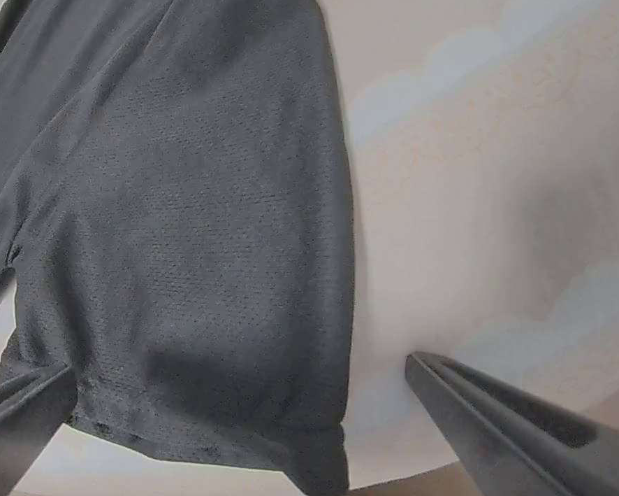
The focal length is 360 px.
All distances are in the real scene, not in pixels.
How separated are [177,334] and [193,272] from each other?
0.020m

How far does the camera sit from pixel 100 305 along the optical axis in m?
0.119

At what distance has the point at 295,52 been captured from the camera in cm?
11.3

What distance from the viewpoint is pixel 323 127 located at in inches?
4.13

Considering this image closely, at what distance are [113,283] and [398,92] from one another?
0.381ft

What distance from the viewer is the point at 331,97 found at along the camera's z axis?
10.7cm

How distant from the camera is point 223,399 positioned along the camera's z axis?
0.103 metres

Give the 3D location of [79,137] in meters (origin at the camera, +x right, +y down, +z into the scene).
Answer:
(-0.102, -0.048, 0.136)

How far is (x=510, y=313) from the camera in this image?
0.087 metres

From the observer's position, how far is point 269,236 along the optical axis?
10.4 cm

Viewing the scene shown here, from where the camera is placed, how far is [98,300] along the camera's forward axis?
120 millimetres

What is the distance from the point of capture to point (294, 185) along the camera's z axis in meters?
0.105

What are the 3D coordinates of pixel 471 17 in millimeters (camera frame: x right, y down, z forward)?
(55, -70, 100)

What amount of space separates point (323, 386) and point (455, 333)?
0.119 feet

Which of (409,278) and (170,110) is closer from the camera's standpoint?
(409,278)

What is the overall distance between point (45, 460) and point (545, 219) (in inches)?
8.53

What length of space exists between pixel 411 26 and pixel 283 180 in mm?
68

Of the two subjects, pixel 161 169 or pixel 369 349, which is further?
pixel 161 169

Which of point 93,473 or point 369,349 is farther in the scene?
point 93,473

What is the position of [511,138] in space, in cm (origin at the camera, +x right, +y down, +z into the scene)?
(5.6, -2.8, 9.2)

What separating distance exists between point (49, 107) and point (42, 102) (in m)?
0.015
